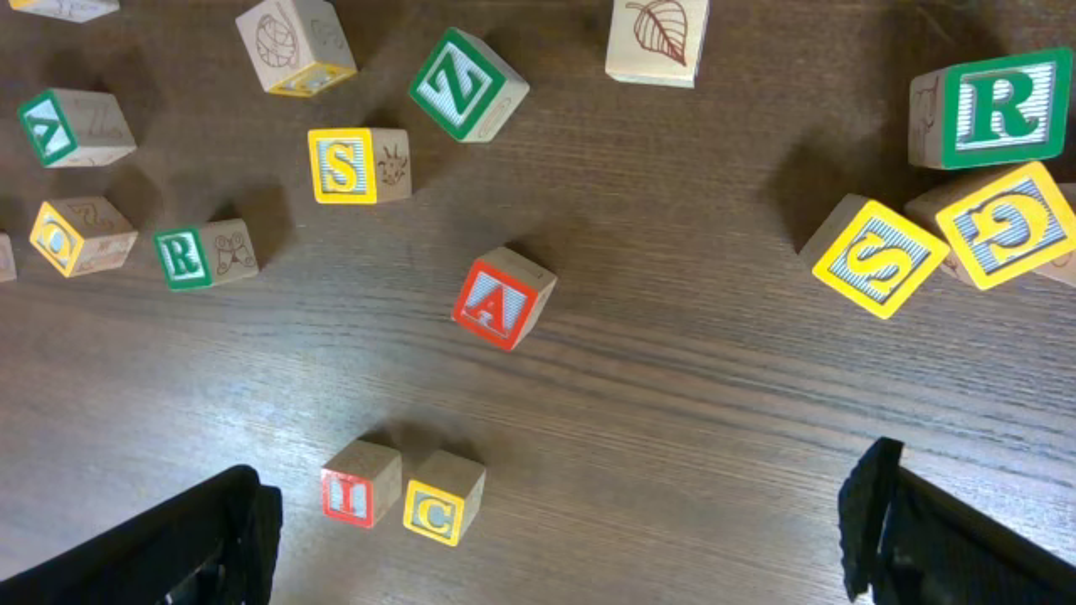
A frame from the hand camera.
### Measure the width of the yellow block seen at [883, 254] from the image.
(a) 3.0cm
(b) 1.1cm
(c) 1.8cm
(a) 3.0cm

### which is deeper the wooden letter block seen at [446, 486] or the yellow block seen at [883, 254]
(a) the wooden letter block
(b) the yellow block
(a) the wooden letter block

